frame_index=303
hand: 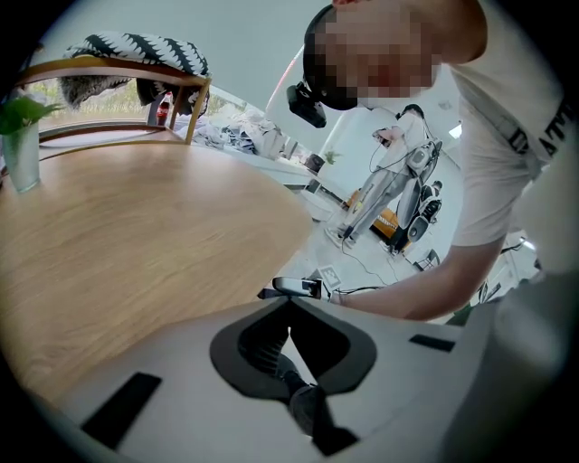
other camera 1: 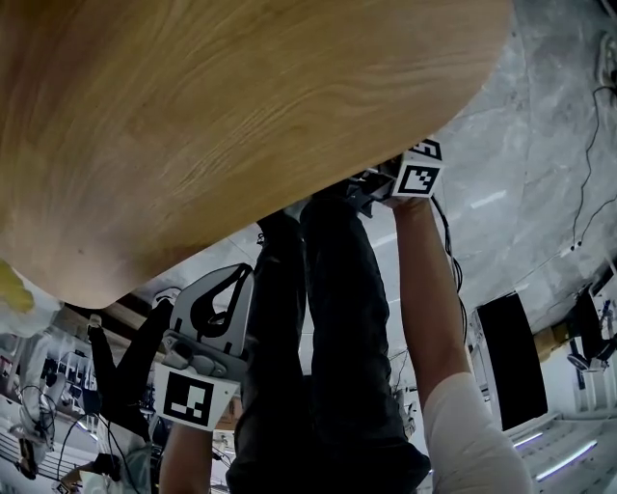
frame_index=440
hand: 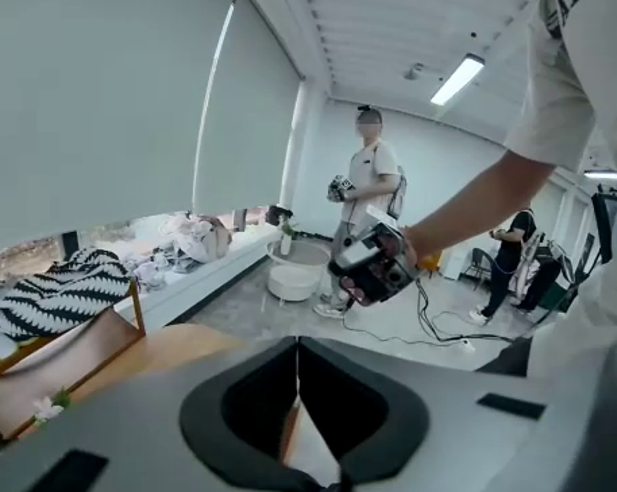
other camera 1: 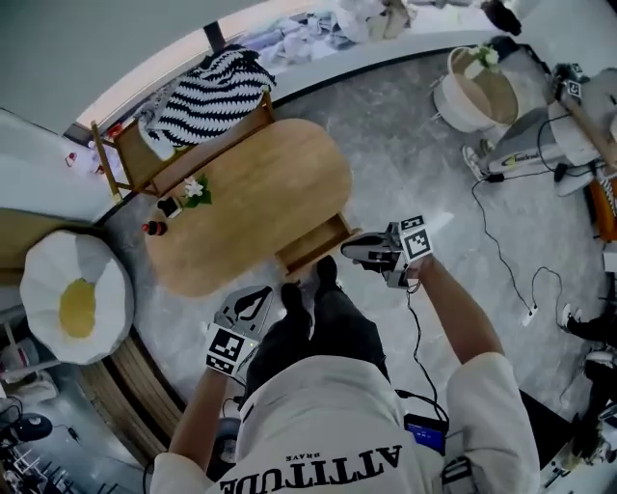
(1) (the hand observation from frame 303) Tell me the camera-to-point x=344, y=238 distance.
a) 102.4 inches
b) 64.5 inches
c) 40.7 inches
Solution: b) 64.5 inches
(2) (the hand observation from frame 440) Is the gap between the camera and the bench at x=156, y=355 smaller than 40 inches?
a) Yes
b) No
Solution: a) Yes
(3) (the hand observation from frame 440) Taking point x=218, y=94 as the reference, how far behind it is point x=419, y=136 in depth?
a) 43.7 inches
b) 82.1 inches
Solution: b) 82.1 inches
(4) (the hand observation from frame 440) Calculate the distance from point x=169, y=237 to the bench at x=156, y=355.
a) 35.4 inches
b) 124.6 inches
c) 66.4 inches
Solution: a) 35.4 inches
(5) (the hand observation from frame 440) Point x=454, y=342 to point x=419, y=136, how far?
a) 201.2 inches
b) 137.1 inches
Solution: b) 137.1 inches
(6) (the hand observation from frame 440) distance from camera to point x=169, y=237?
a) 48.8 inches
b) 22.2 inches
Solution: a) 48.8 inches
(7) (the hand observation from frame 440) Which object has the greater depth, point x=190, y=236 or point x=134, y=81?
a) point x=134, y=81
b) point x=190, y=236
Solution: b) point x=190, y=236
